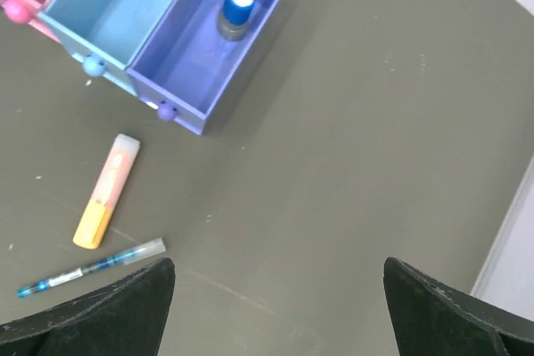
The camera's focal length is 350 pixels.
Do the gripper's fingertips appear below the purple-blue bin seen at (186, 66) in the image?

Yep.

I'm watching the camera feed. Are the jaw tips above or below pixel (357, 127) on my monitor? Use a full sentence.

The jaw tips appear below pixel (357, 127) in the image.

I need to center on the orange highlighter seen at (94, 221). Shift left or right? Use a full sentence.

With respect to the fingers, the orange highlighter seen at (94, 221) is located on the left.

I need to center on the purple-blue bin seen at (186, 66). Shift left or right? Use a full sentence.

With respect to the fingers, the purple-blue bin seen at (186, 66) is located on the left.

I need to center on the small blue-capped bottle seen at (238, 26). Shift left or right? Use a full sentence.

With respect to the fingers, the small blue-capped bottle seen at (238, 26) is located on the left.

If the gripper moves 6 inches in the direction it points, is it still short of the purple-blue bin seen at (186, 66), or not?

yep

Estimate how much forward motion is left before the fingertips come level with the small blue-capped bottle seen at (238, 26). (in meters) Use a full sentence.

Along where the gripper points, the separation between its tips and the small blue-capped bottle seen at (238, 26) is 0.303 meters.

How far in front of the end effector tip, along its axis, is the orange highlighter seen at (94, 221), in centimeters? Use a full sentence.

Projected onto the approach axis, the distance from the fingertips to the orange highlighter seen at (94, 221) comes to 13.7 centimeters.

